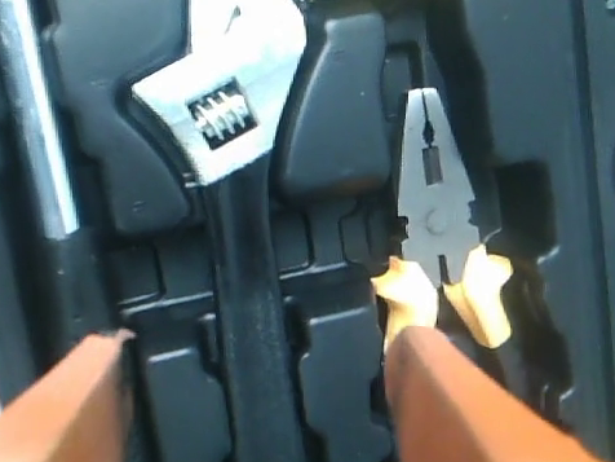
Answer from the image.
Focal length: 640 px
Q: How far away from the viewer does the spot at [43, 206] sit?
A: 6.5 inches.
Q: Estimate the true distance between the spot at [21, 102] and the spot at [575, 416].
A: 7.5 inches.
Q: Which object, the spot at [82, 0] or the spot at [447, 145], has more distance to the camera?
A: The spot at [447, 145].
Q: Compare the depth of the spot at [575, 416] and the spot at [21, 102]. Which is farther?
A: The spot at [575, 416].
